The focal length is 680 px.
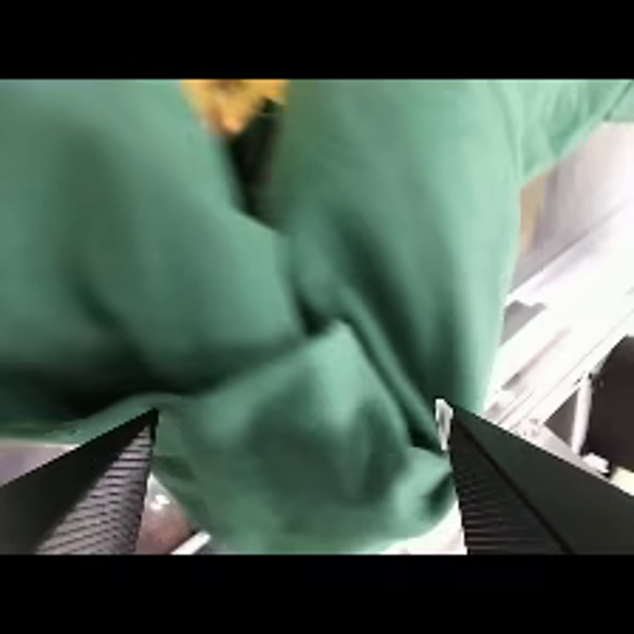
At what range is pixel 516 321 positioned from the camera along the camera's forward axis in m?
0.59

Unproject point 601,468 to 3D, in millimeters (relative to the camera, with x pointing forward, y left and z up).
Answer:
(767, -345, -159)

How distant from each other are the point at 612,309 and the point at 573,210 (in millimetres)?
196

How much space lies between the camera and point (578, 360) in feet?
2.28

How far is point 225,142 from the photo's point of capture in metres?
0.29

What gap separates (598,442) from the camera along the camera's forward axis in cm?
74.2

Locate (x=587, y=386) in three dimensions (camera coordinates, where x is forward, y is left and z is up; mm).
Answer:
(699, -300, -60)

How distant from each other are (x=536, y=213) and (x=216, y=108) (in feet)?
1.14

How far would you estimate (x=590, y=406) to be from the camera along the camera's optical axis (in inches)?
28.46

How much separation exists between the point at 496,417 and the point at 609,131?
0.876 ft

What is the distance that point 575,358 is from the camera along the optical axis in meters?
0.69

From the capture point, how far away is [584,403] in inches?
27.97

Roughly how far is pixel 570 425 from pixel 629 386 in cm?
7.2

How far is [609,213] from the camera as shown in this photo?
0.65 metres

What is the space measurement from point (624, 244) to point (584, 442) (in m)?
0.22

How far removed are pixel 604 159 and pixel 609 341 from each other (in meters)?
0.21

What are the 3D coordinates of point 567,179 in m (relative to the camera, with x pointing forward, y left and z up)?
(0.563, -0.225, 0.123)

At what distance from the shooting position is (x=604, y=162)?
0.60 meters
